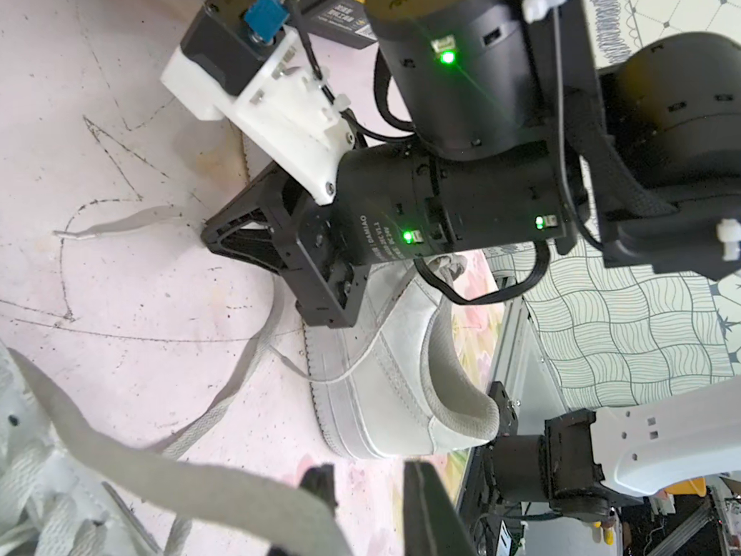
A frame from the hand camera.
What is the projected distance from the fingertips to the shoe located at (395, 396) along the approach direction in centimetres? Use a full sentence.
Along the tool axis, the shoe located at (395, 396) sits beyond the tool tip by 17 cm.
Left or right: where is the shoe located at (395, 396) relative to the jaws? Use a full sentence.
The shoe located at (395, 396) is positioned to the gripper's right.
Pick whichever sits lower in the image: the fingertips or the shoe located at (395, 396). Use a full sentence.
The fingertips are lower in the image.
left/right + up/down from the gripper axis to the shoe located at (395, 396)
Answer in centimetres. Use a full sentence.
The sideways and vertical offset from the gripper's axis to the shoe located at (395, 396) is 2 cm right and 15 cm down.
